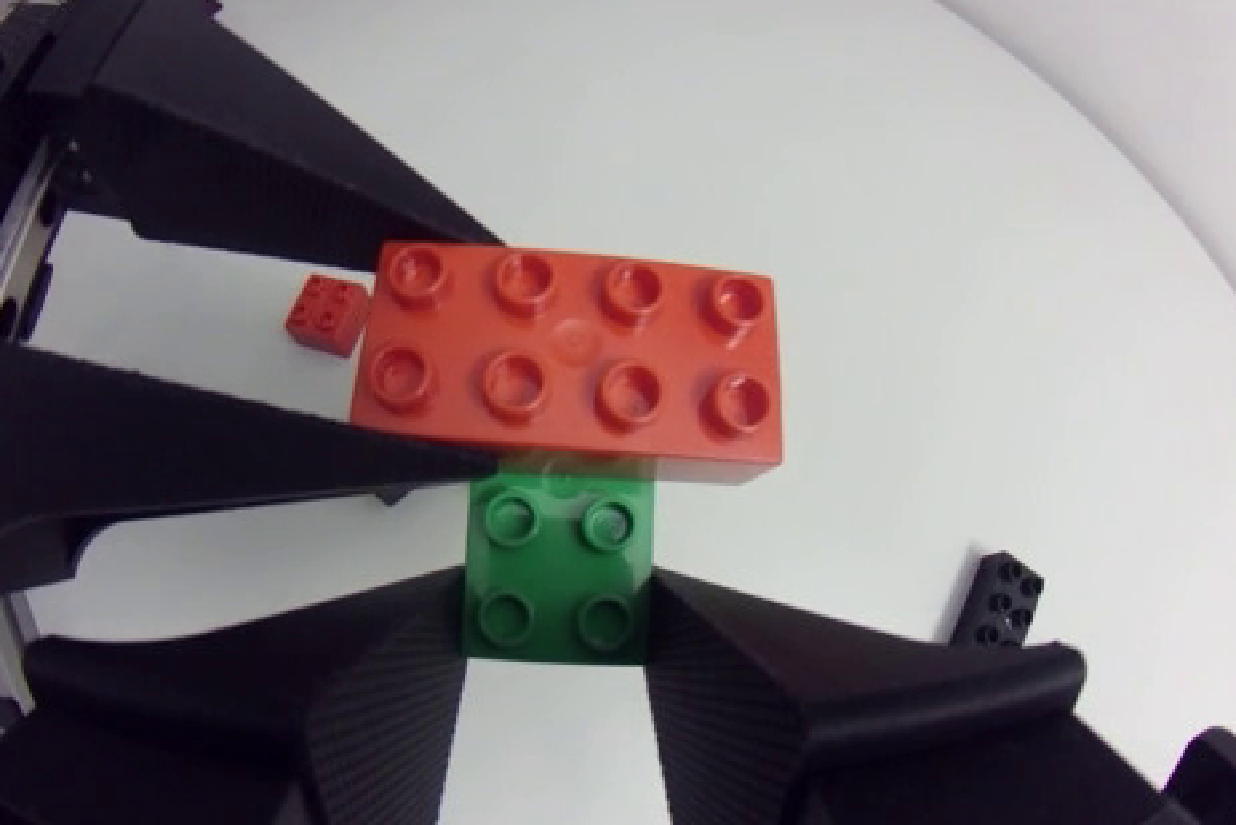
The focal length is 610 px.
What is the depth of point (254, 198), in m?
0.08
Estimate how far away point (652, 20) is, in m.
0.37
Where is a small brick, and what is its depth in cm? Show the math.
Position in the image: (564, 572)
Opposite edges: (467, 560), (653, 566)
Size in pixels = sqrt((653 - 467)^2 + (566 - 560)^2) = 186 px
Physical size ≈ 3.1 cm
Distance = focal length * physical size / size in pixels = 610 * 3.1 / 186 = 10.2 cm
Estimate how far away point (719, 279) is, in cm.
8.6
